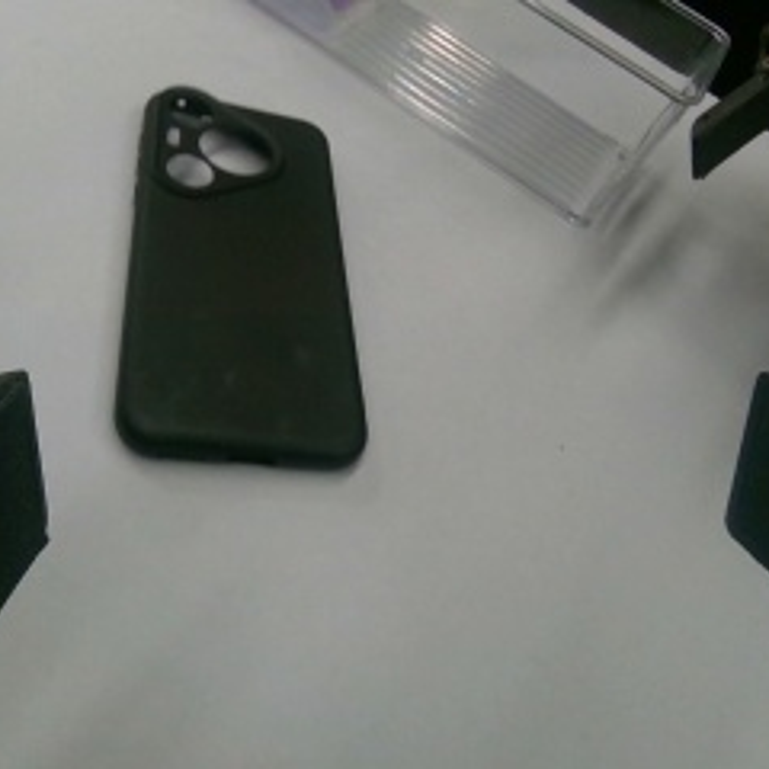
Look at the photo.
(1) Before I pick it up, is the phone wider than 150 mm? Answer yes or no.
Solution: No
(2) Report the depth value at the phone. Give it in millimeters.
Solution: 234
